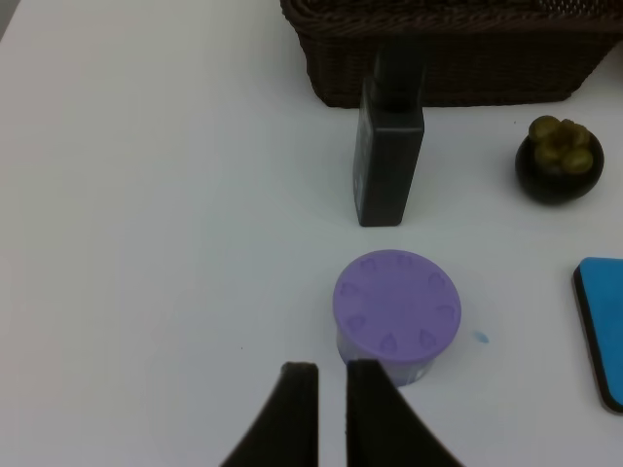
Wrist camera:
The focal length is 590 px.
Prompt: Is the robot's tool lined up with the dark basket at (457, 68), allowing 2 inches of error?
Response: no

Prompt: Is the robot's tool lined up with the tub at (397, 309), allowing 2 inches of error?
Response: no

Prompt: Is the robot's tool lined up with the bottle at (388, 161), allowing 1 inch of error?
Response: no

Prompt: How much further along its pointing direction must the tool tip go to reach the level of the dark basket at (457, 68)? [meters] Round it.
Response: around 0.39 meters

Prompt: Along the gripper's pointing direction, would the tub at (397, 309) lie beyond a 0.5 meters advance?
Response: no

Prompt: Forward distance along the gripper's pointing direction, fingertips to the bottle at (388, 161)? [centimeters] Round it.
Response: around 27 centimeters

